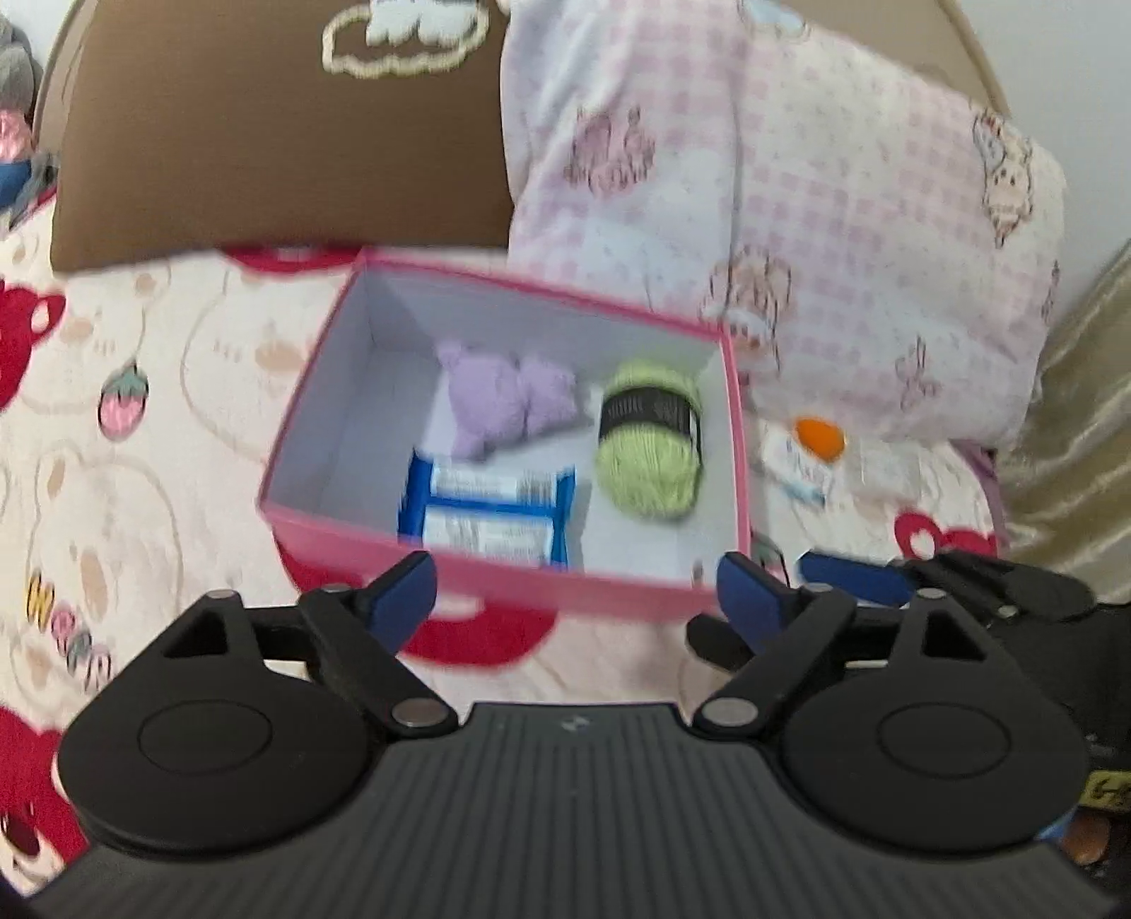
To put the small white packet @ (x=796, y=467) where the blue wipes packet @ (x=488, y=513) is, should it go right or left in the photo?
left
With the gripper fingers opening to 4.2 inches, is the green yarn ball too wide to fit between them?
no
Answer right or left: where is the pink checked pillow @ (x=778, y=213) relative to the blue wipes packet @ (x=488, y=513) in the photo?
right
